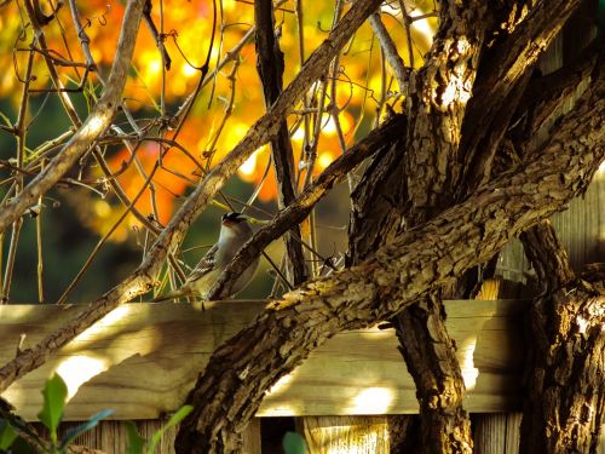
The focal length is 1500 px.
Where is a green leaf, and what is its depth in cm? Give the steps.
Pixel: (53, 404)
Edge pixels: (52, 442), (56, 373)
Size in pixels = √((56 - 52)² + (442 - 373)²) = 69 px
Actual size ≈ 5.9 cm
Depth = focal length × actual size / size in pixels = 1500 × 5.9 / 69 = 128.3 cm
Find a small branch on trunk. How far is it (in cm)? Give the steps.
Pixel: (391, 52)
Edge pixels: (373, 15), (407, 92)
Size in pixels = √((407 - 373)² + (92 - 15)²) = 84 px
Actual size ≈ 11.5 cm
Depth = focal length × actual size / size in pixels = 1500 × 11.5 / 84 = 205.4 cm
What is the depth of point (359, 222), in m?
1.87
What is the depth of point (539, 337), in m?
1.85
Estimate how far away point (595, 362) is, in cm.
182.3
